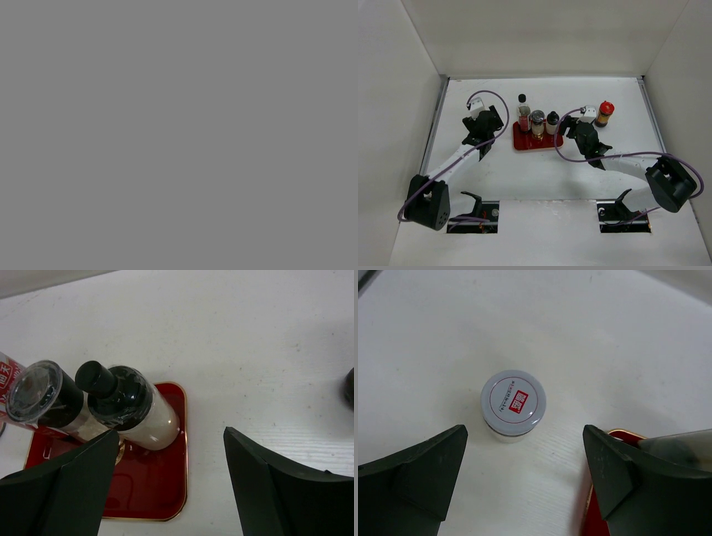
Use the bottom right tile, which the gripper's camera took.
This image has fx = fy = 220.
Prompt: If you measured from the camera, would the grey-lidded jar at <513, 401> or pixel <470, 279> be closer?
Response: The closer one is the grey-lidded jar at <513, 401>.

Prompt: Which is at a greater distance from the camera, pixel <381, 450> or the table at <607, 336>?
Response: Farther: the table at <607, 336>

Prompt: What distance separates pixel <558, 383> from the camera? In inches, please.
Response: Close to 12.4 in.

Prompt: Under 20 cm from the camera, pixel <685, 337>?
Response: no

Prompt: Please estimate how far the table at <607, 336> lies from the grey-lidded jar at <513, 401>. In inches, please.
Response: About 9.1 in.

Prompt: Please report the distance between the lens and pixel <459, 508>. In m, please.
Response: That's 0.255 m.

